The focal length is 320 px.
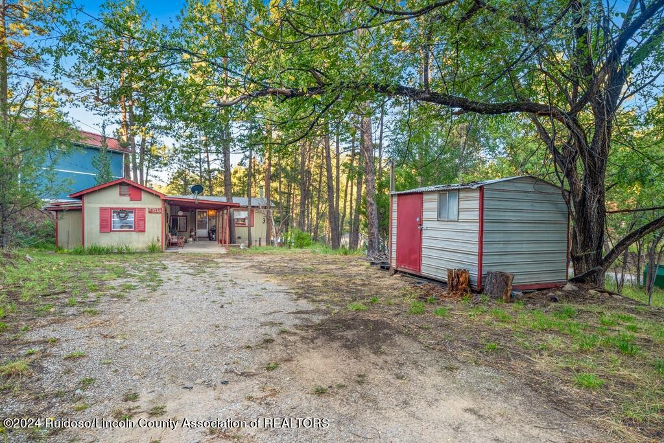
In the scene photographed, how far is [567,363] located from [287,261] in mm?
9004

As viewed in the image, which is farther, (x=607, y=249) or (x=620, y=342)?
(x=607, y=249)

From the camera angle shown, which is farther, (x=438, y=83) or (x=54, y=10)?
(x=438, y=83)

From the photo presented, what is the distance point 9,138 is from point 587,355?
13761 millimetres

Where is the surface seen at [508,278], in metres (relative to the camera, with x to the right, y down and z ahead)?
(3.19, 1.03, 5.73)

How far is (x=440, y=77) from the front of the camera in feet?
19.6

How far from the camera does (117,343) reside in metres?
3.53

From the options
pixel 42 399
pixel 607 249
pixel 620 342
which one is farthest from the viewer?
pixel 607 249

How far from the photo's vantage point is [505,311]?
5113mm

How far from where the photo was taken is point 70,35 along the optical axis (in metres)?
4.25

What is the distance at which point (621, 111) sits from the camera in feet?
20.3

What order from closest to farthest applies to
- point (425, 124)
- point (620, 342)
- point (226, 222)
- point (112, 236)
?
point (620, 342) < point (425, 124) < point (112, 236) < point (226, 222)

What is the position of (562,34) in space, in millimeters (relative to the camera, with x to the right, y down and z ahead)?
(3158, -2571, 4352)

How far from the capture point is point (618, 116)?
6289mm

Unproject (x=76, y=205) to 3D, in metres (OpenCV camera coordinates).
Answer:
(-11.05, -0.69, 13.72)

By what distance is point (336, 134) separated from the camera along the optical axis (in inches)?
245

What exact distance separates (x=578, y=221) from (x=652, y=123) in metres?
2.12

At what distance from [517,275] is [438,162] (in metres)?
10.8

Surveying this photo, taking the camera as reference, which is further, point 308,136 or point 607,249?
point 607,249

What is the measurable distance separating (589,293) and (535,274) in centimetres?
99

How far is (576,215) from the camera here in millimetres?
6727

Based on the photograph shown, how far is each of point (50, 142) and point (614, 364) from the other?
48.8 feet

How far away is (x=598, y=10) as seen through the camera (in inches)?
157
